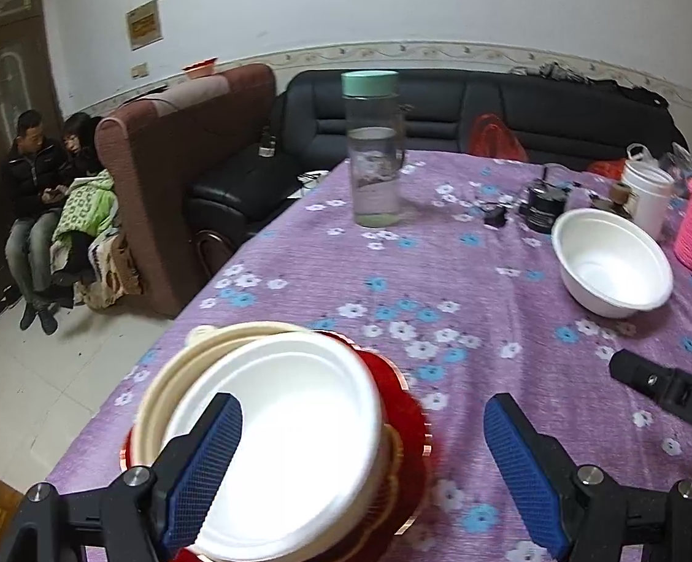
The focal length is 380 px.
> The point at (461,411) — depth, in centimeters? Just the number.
26.8
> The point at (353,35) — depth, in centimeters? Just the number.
153.4
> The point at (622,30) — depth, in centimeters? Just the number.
106.4
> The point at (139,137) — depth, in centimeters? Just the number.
106.9
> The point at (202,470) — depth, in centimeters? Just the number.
8.4
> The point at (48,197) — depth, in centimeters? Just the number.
155.1
